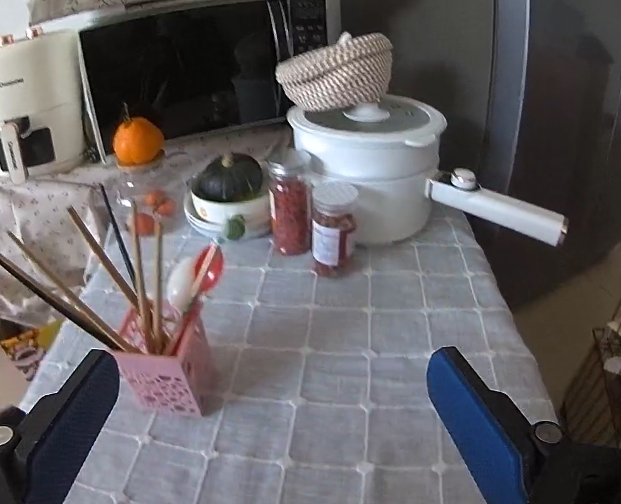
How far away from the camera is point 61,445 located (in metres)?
0.069

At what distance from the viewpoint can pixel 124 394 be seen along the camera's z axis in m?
0.374

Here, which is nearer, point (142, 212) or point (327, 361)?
point (327, 361)

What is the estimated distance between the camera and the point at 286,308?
1.595 ft

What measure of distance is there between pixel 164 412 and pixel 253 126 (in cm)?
54.1

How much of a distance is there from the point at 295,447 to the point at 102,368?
0.286 metres

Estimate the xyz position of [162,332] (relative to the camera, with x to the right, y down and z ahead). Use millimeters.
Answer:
(-144, 80, 359)

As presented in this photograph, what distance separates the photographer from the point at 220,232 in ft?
1.879

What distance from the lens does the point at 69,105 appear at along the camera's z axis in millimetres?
609

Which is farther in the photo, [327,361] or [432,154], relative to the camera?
[432,154]

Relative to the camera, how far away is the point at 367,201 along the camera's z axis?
0.517 metres

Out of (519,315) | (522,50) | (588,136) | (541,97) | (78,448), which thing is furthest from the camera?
(519,315)

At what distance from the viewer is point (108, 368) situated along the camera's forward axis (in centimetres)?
9.8

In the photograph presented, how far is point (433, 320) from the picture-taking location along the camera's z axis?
0.460 metres

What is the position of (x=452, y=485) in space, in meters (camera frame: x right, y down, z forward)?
(0.130, 0.207, 0.288)

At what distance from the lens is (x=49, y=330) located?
0.681 meters

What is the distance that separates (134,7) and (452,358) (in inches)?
25.96

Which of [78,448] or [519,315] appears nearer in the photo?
[78,448]

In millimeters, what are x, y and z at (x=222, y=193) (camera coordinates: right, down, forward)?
(-131, -87, 572)

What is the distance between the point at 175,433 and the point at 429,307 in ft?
1.085

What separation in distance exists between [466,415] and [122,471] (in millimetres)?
344

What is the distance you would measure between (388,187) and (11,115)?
2.188 feet

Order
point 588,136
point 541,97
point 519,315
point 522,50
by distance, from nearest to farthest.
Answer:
point 522,50 < point 541,97 < point 588,136 < point 519,315
